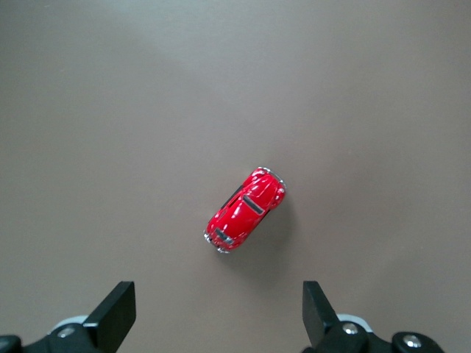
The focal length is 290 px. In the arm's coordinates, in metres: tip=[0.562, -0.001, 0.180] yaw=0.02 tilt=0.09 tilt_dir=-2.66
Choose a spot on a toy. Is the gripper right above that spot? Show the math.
Toy: at (245, 209)
Where the gripper would land: (237, 224)
Error right in the image ≈ 0.008 m
Error up in the image ≈ 0.015 m
Image right, in the arm's axes = (cos(yaw), sin(yaw)) = (cos(0.02), sin(0.02)) = (1.000, 0.020)
Image up, in the arm's axes = (-sin(yaw), cos(yaw)) = (-0.020, 1.000)
Move = error right · image right + error up · image up = 0.008 · (1.000, 0.020) + 0.015 · (-0.020, 1.000) = (0.008, 0.015) m
Goal = tip + move = (0.562, -0.001) + (0.008, 0.015) = (0.570, 0.014) m
Length of the move = √(0.008² + 0.015²) = 0.017 m
Lined up (within 0.02 m)? 0.017 < 0.02, so yes
